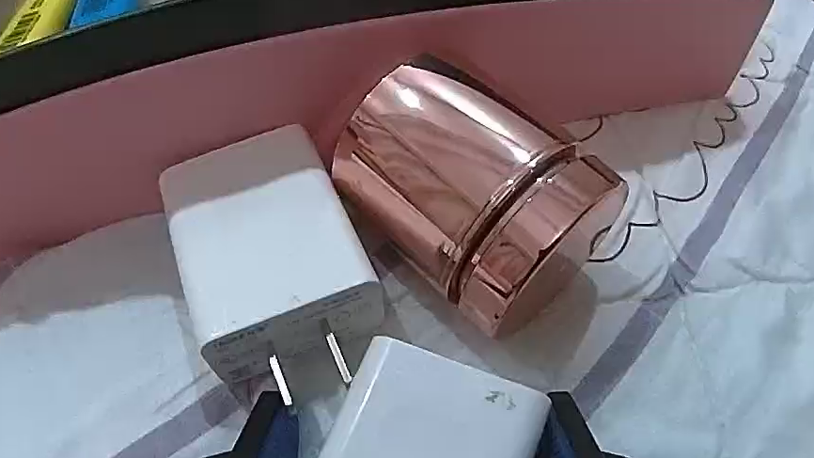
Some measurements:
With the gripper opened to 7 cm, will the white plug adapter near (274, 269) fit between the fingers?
yes
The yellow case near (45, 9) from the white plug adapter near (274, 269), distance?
15.4 cm
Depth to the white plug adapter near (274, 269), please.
11.5 cm
